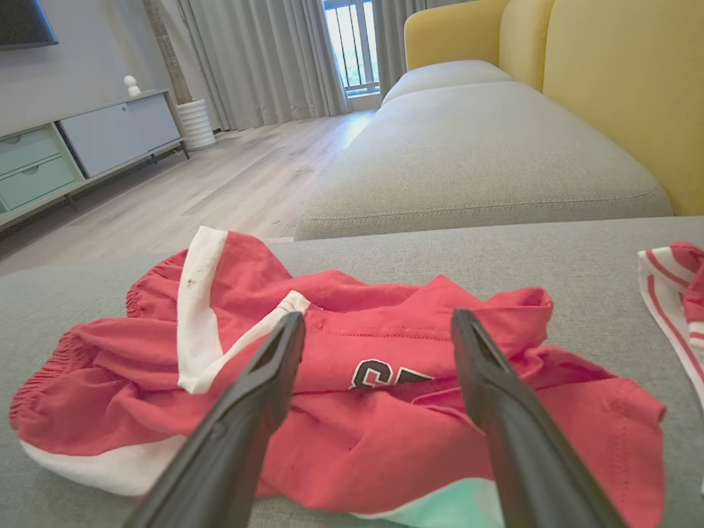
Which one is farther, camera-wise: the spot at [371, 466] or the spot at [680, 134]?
The spot at [680, 134] sits farther back.
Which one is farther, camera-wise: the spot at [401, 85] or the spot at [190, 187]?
The spot at [190, 187] sits farther back.
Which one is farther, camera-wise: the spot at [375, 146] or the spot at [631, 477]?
The spot at [375, 146] sits farther back.
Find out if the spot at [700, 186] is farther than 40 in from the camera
no
